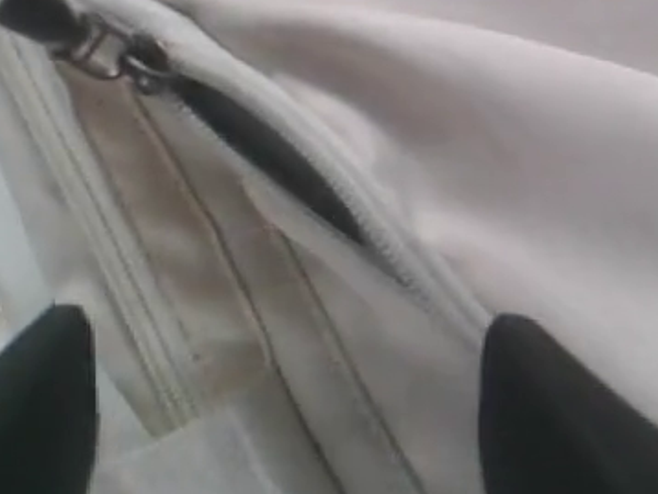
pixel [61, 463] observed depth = 10.5 cm.
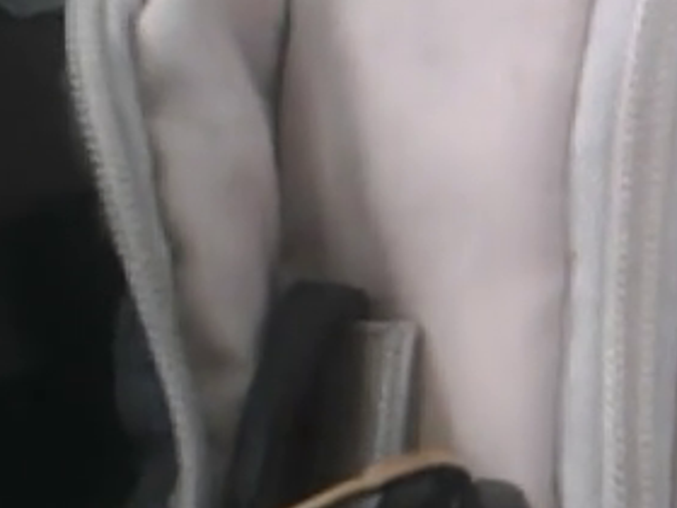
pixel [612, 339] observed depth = 13.1 cm.
